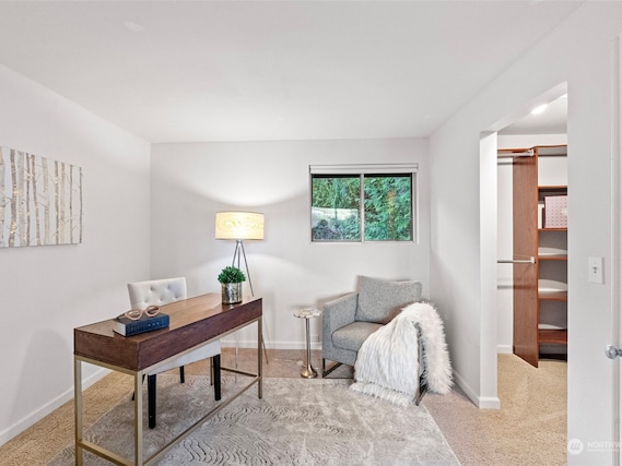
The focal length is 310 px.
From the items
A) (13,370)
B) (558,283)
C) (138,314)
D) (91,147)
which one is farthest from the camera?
(558,283)

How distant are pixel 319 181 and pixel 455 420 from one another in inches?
104

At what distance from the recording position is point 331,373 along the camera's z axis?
293cm

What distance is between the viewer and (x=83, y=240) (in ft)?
8.45

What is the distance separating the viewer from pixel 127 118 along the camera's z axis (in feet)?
9.17

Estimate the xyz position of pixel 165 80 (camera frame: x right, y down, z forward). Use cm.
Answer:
(-102, -107, 209)

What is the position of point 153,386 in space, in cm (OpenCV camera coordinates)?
(-110, 107, 208)

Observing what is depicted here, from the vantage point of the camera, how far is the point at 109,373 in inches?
113

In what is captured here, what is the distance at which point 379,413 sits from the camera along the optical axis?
230 cm

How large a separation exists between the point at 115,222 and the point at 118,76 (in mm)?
1509

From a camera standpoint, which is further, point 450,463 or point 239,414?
point 239,414

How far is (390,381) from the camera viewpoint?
2507mm

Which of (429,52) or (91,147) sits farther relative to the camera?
(91,147)

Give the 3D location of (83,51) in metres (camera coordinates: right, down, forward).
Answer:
(-1.34, -1.07, 1.74)

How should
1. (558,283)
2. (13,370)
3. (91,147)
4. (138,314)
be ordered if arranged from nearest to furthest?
(138,314) < (13,370) < (91,147) < (558,283)

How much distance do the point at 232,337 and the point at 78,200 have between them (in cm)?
217

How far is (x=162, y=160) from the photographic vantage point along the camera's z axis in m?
3.63

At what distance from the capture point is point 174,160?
11.9ft

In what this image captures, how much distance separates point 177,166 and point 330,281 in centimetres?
229

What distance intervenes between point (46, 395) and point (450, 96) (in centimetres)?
384

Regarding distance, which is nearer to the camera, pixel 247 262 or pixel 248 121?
pixel 248 121

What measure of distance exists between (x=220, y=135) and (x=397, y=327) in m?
2.67

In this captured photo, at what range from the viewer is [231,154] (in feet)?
11.8
